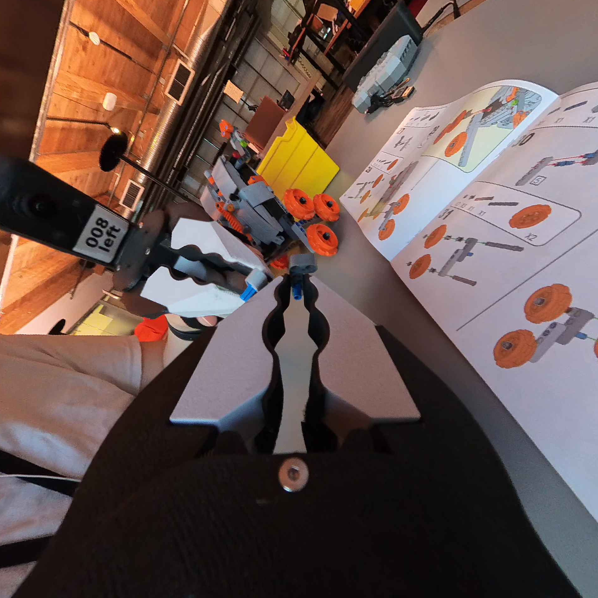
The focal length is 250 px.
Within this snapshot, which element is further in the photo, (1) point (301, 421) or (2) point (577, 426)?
(1) point (301, 421)

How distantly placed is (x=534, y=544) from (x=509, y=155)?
17.8 centimetres

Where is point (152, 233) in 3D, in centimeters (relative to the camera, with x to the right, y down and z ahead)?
(-11.4, -5.1, 19.6)

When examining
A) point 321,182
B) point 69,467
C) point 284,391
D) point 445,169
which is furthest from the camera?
point 321,182

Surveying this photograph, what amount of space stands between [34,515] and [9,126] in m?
3.554

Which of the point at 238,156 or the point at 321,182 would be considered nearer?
the point at 238,156

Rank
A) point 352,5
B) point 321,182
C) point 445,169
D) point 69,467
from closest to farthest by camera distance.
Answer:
point 445,169 → point 69,467 → point 321,182 → point 352,5

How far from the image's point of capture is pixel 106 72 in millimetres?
4042

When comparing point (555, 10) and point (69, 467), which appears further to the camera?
point (69, 467)

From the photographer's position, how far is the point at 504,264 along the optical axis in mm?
118

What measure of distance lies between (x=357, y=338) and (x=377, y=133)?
36.8cm

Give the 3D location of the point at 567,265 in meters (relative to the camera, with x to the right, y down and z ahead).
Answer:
(0.105, -0.013, 0.099)

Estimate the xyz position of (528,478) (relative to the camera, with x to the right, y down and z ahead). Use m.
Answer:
(0.074, 0.058, 0.083)

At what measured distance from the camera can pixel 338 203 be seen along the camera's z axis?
0.347 meters

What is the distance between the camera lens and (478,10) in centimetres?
27.6

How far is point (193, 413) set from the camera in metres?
0.066

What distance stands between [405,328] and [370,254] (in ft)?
0.296

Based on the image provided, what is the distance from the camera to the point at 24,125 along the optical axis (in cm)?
230.2

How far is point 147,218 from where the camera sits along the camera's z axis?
21.3 cm

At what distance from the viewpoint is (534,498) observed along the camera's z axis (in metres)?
0.080

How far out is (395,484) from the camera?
0.161 feet

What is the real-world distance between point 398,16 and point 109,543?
0.578m

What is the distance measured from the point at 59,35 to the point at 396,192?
11.701ft
